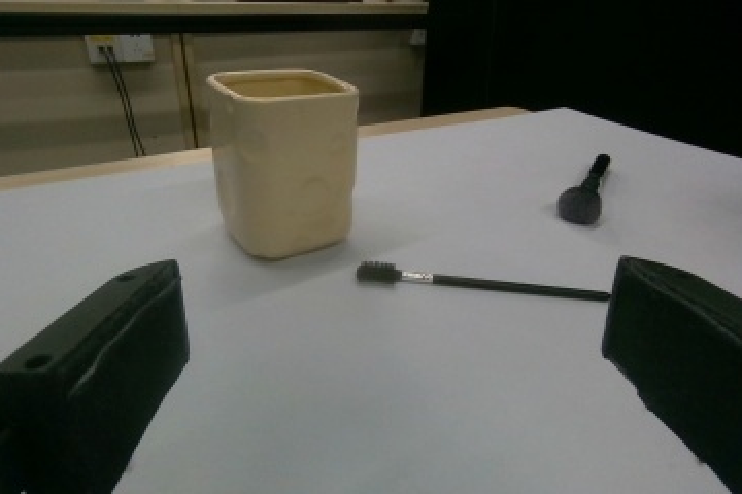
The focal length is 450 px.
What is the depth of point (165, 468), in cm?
17.7
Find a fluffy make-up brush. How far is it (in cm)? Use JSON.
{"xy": [582, 192], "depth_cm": 36.9}
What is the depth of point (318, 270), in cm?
30.0
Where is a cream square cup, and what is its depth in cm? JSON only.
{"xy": [285, 159], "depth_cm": 26.5}
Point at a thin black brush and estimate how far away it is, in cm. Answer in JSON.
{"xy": [481, 280], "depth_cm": 29.0}
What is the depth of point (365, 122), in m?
1.90
